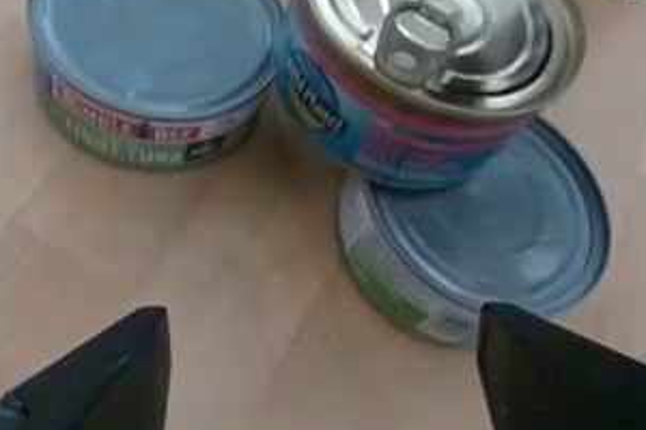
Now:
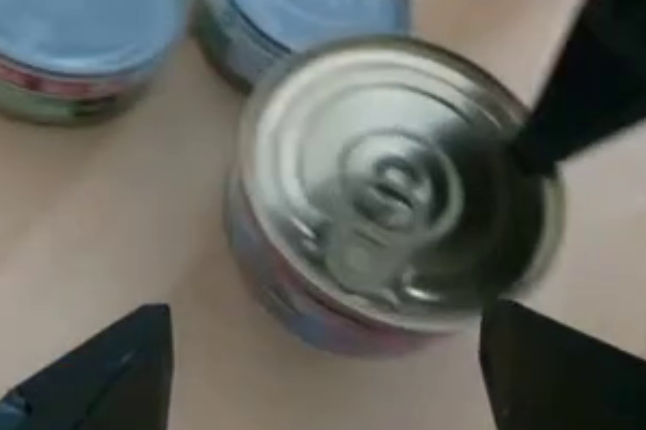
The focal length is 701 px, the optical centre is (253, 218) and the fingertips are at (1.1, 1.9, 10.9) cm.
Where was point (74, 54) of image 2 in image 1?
[178, 99]
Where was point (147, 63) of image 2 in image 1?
[249, 99]
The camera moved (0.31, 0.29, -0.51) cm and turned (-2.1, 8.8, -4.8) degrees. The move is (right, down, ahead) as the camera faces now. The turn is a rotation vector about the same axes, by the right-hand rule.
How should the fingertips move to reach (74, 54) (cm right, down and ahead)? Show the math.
In image 1: (178, 99)
Lens distortion: small
Without the rotation = (178, 99) rotated by (2.1, -8.8, 4.8) degrees = (77, 58)
Parallax in y = 58 - 54 = 4 px, too small to triangulate
Depth by eye ~ 21.5 cm
Right of the camera = (x - centre x) * depth / focal length = (74 - 253) * 21.5 / 701 = -5.5 cm
Down from the camera = (y - centre y) * depth / focal length = (54 - 218) * 21.5 / 701 = -5.0 cm
Offset = (right, down, depth) - fingertips = (-5.5, -5.0, 21.5) - (1.1, 1.9, 10.9) = (-6.6, -6.9, 10.6) cm
Would closing now pinch that exact spot? no
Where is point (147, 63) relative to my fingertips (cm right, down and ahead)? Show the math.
In image 1: (249, 99)
Lens distortion: small
Without the rotation = (249, 99) rotated by (2.1, -8.8, 4.8) degrees = (151, 66)
Parallax in x = 151 - 147 = 4 px, too small to triangulate
Depth by eye ~ 22.8 cm
Right of the camera = (x - centre x) * depth / focal length = (147 - 253) * 22.8 / 701 = -3.4 cm
Down from the camera = (y - centre y) * depth / focal length = (63 - 218) * 22.8 / 701 = -5.0 cm
Offset = (right, down, depth) - fingertips = (-3.4, -5.0, 22.8) - (1.1, 1.9, 10.9) = (-4.5, -6.9, 11.9) cm
Would closing now pinch that exact spot? no
